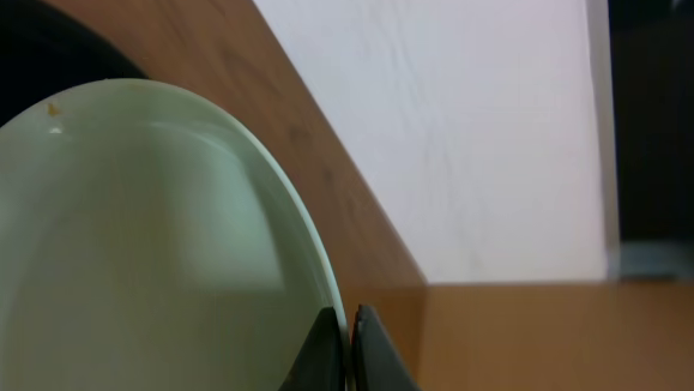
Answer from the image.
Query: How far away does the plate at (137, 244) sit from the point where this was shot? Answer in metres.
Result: 0.140 m.
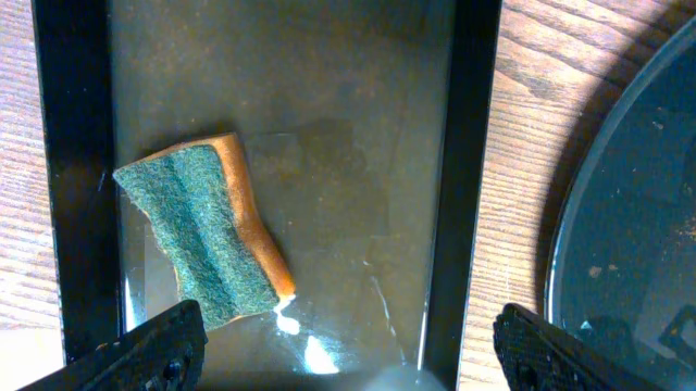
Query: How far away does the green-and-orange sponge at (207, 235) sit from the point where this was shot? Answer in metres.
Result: 0.169 m.
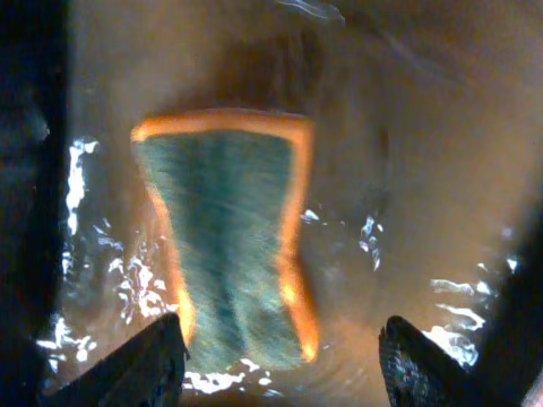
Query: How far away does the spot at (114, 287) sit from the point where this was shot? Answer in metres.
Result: 0.151 m.
